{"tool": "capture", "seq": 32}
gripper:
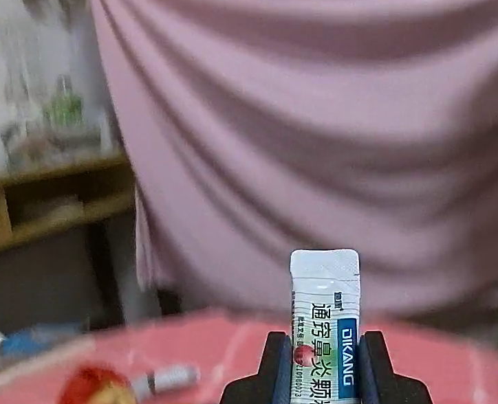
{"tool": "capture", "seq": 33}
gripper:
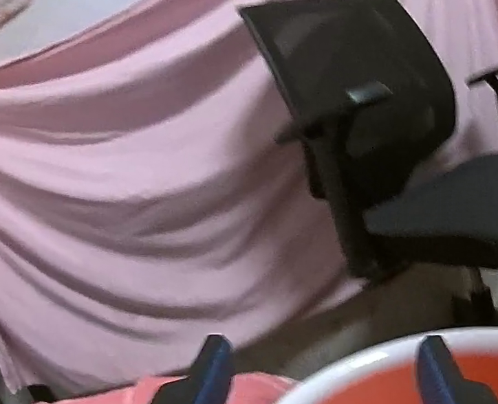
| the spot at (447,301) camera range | 110.6 cm |
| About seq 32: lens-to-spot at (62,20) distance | 140.1 cm |
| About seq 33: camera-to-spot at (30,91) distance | 105.0 cm |
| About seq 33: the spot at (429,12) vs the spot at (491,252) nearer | the spot at (491,252) |
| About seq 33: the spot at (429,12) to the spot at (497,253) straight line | 79.1 cm |
